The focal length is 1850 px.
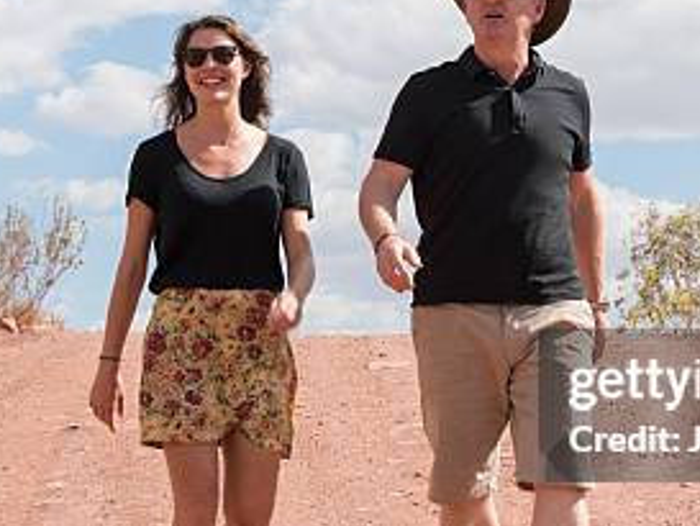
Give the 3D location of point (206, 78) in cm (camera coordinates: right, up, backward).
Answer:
(-47, 60, -602)

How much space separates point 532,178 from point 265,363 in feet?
3.39

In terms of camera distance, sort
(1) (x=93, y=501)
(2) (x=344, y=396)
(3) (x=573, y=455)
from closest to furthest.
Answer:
(3) (x=573, y=455)
(1) (x=93, y=501)
(2) (x=344, y=396)

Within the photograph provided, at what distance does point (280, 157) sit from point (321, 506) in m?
3.91

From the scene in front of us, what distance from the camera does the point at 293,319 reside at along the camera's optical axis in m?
5.76

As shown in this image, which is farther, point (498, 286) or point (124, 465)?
point (124, 465)

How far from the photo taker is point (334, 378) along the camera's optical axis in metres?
13.6

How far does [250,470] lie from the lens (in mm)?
5970

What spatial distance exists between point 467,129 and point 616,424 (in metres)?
6.61

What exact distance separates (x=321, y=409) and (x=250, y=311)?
6552 mm

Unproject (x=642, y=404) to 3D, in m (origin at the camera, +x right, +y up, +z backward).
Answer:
(2.05, -0.99, -12.94)

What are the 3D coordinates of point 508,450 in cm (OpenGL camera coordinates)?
(100, -118, -1162)

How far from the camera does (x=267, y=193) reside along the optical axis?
5.93 meters

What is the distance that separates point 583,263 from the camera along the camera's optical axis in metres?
6.31

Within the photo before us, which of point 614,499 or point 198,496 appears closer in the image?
point 198,496

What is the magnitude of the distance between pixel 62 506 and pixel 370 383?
4046 mm

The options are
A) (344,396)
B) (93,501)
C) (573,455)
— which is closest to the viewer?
(573,455)

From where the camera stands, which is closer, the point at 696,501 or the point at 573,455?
the point at 573,455

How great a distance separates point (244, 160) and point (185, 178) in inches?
8.8

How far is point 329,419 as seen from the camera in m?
12.0

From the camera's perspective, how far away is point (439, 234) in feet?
19.6

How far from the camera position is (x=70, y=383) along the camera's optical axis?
13.6 metres

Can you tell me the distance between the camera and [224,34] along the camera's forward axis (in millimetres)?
6107
